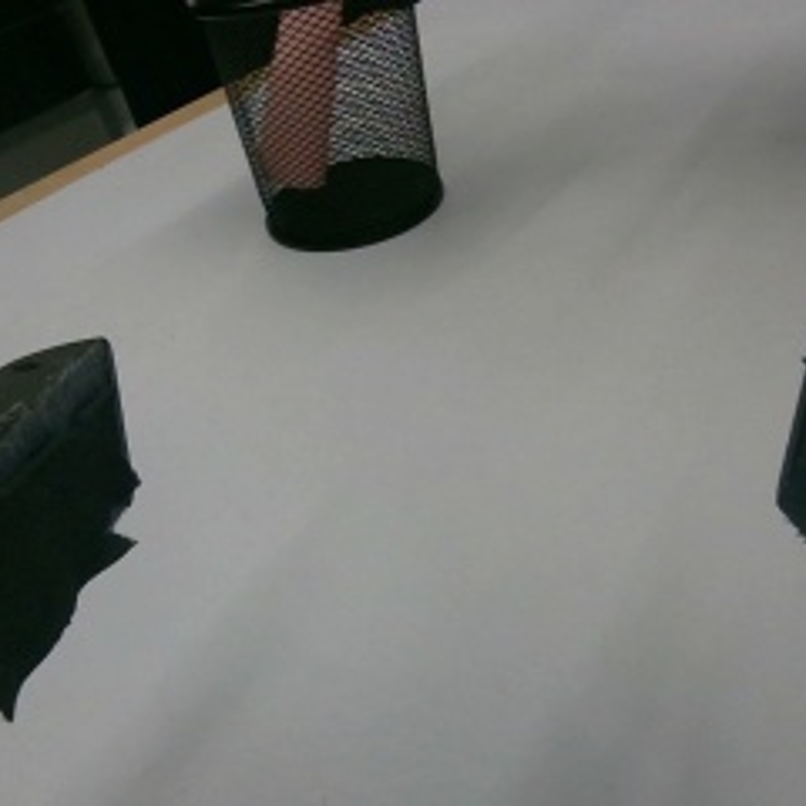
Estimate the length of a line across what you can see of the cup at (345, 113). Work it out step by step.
Actual size: about 8.0 cm
Endpoints: (236, 130), (428, 101)
Apparent size = sqrt((428 - 236)^2 + (130 - 101)^2) = 194 px
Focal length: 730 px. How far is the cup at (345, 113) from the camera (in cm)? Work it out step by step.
Distance = focal length * actual size / apparent size = 730 * 8.0 / 194 = 30.1 cm
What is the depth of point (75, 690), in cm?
16.9
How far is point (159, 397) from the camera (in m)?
0.254
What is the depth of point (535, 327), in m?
0.246
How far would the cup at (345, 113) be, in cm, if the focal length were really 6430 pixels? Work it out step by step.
Distance = focal length * actual size / apparent size = 6430 * 8.0 / 194 = 265.2 cm
